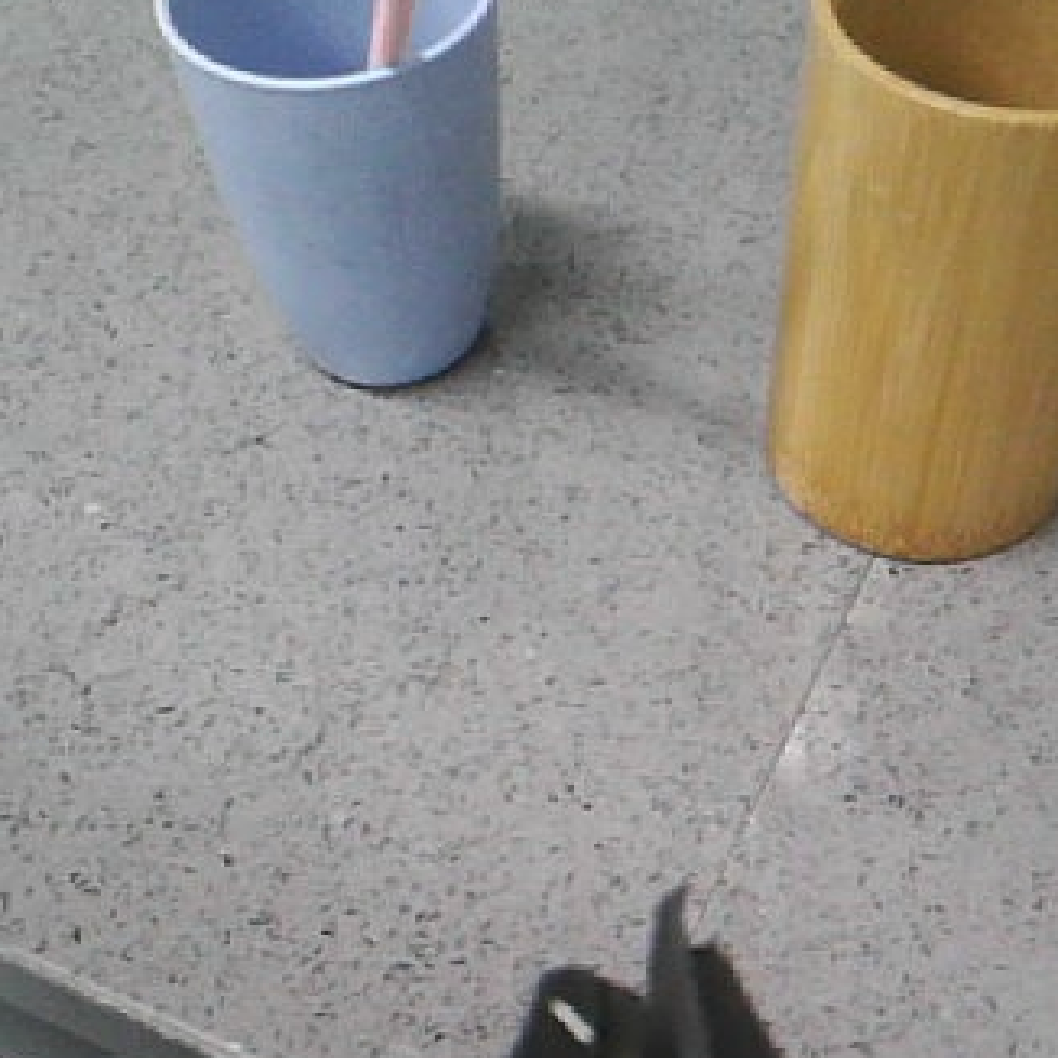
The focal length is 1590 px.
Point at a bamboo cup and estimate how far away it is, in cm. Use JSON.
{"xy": [1014, 60], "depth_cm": 36.4}
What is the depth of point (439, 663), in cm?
38.8
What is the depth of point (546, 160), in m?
0.499
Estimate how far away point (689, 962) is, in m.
0.113
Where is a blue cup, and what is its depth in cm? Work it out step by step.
Pixel: (355, 173)
Edges: (206, 146), (498, 146)
Size in pixels = 498 − 206 = 292 px
Real size ≈ 6.9 cm
Depth = focal length × real size / size in pixels = 1590 × 6.9 / 292 = 37.6 cm
